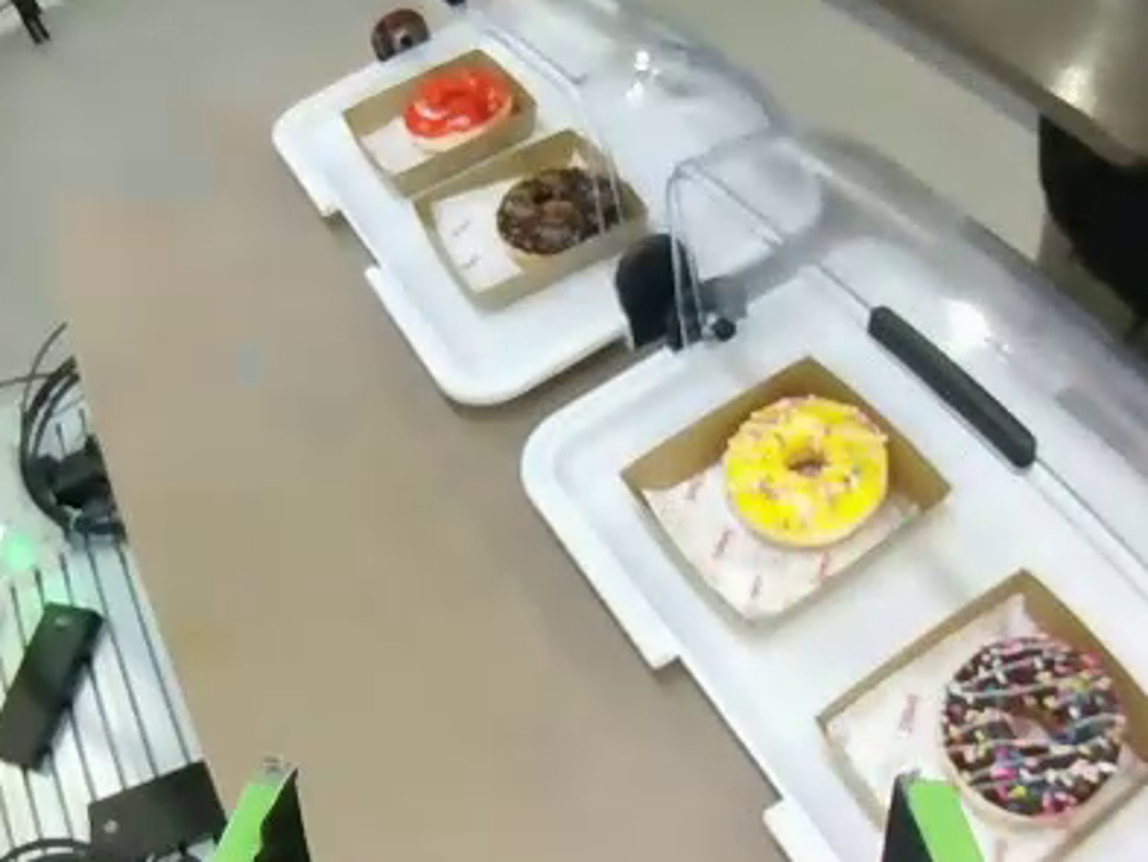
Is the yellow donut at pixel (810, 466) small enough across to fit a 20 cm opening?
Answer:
Yes
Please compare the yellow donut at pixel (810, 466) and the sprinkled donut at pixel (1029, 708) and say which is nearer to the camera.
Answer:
Closer: the sprinkled donut
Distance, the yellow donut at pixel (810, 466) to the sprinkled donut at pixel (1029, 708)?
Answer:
I'd say 7.6 in.
